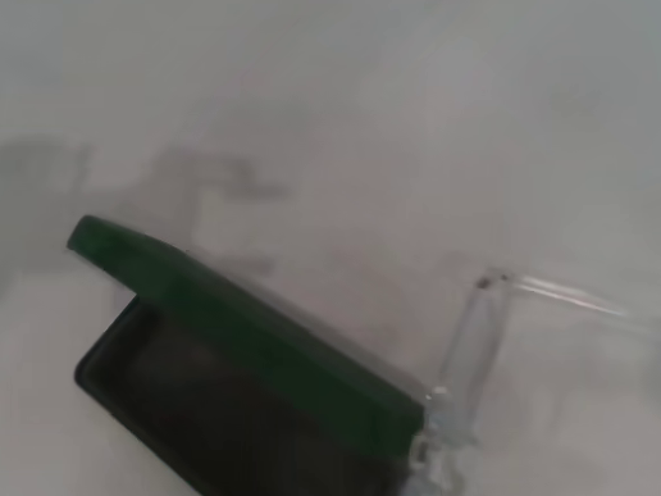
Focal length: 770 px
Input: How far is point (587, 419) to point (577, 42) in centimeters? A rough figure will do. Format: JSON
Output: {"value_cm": 20}
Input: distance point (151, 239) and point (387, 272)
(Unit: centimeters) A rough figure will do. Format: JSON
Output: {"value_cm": 11}
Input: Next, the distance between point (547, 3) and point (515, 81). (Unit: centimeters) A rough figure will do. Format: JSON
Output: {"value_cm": 6}
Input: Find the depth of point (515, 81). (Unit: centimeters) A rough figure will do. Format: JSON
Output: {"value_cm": 40}
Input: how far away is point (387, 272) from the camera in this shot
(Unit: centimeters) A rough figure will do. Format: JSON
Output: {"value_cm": 36}
